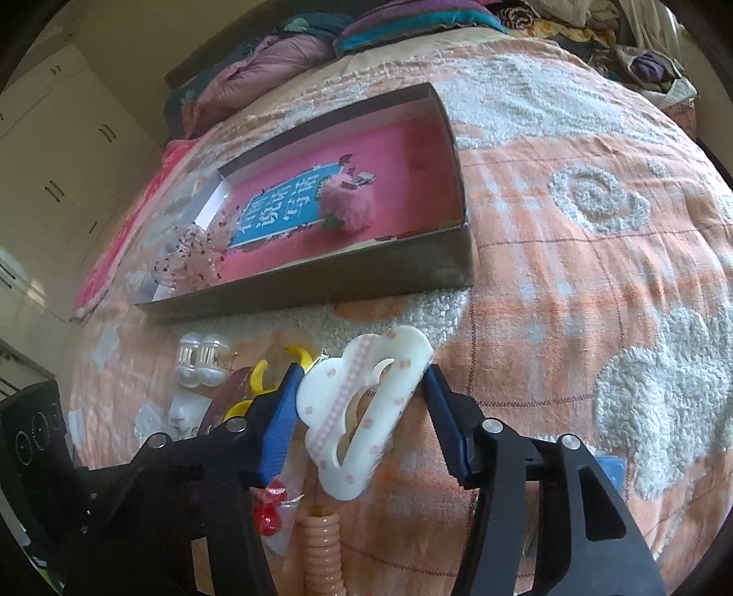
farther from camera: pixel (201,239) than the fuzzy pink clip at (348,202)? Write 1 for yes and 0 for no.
1
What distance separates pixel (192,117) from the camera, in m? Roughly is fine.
0.91
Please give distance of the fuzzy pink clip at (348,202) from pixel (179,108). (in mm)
1420
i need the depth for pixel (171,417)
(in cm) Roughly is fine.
16
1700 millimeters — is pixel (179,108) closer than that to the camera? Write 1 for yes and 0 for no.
1
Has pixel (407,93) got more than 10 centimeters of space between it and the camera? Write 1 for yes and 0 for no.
1
